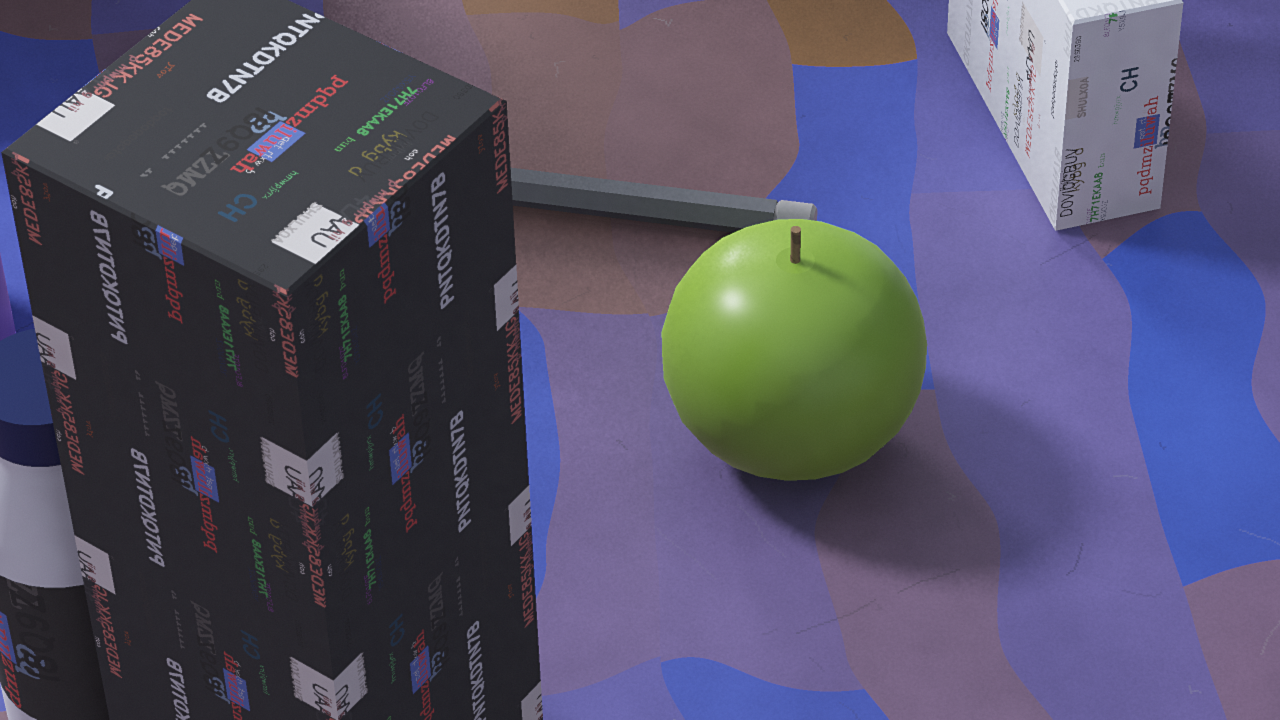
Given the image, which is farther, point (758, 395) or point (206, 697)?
point (758, 395)

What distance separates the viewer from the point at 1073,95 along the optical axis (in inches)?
36.53

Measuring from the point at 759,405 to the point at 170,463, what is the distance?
0.603 feet

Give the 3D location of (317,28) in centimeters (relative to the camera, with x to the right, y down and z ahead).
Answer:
(-6.4, -6.6, 71.5)

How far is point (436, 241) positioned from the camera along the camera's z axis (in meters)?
0.699

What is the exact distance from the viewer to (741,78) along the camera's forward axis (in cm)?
100.9

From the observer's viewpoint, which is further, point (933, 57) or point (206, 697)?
point (933, 57)

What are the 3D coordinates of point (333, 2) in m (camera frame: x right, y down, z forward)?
(-0.088, -0.103, 1.036)

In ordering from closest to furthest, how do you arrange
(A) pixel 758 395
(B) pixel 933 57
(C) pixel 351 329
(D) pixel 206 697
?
(C) pixel 351 329 < (D) pixel 206 697 < (A) pixel 758 395 < (B) pixel 933 57

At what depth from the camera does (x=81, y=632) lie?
803mm

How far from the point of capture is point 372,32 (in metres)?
1.026

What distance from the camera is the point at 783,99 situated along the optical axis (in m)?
1.002

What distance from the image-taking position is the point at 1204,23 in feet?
3.354

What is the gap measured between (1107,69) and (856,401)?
126mm

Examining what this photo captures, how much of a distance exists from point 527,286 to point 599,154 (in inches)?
2.18

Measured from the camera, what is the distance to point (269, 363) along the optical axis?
2.226 ft

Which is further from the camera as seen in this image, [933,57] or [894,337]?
[933,57]

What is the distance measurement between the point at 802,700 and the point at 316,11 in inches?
11.44

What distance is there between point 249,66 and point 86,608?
15.2cm

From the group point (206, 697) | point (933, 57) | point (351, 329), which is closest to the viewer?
point (351, 329)

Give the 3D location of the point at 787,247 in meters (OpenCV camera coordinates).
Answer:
(0.036, -0.027, 0.870)

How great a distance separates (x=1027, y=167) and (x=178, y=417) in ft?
1.093

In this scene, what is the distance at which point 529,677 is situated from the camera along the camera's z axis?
81.6 centimetres
